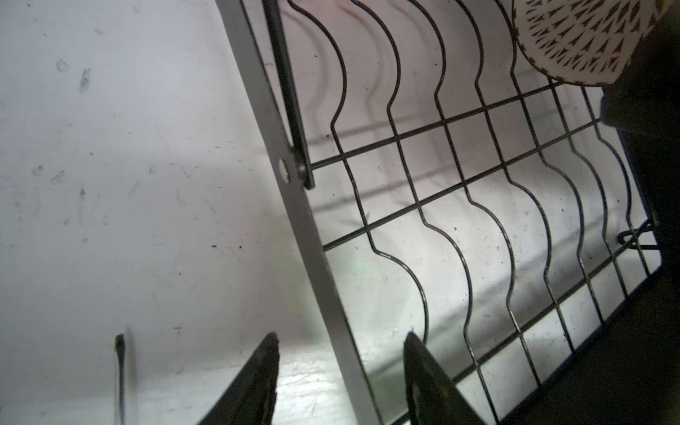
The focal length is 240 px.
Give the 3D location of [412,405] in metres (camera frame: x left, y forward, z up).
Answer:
(-0.026, 0.083, -0.065)

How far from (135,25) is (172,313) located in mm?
140

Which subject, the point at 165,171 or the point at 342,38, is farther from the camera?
the point at 342,38

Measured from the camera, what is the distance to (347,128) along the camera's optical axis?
5.59 inches

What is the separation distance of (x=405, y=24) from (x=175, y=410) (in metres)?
0.24

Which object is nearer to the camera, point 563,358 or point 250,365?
point 250,365

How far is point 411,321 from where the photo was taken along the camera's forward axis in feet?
0.48

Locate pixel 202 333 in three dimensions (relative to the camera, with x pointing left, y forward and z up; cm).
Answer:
(6.8, 11.9, -5.9)

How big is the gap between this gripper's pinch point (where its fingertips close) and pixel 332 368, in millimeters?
53

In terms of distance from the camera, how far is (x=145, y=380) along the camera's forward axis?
0.11 metres

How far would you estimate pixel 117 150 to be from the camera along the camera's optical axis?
117 mm

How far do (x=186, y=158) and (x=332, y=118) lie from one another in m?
0.08

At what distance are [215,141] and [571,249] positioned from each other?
258 mm

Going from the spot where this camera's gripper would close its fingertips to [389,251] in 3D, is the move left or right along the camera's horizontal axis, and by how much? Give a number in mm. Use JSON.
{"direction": "right", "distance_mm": 32}

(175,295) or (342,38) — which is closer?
(175,295)

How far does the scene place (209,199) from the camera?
126mm

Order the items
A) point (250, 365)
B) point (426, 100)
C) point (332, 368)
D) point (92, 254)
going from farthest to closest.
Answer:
1. point (426, 100)
2. point (332, 368)
3. point (92, 254)
4. point (250, 365)

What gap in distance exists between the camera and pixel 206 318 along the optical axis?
0.395ft

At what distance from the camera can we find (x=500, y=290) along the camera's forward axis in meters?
0.16

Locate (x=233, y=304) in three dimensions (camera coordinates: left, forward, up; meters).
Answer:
(0.055, 0.124, -0.047)

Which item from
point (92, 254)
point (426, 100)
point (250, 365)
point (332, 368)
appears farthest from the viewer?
point (426, 100)

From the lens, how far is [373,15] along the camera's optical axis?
152 mm

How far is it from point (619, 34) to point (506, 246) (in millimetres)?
125

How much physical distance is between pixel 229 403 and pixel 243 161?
0.337 ft

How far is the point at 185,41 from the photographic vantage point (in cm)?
13.0

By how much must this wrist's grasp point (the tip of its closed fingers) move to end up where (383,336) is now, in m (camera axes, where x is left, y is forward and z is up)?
(-0.028, 0.049, -0.022)

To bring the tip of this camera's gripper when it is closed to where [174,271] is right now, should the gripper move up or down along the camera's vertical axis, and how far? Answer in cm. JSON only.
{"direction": "up", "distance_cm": 2.1}
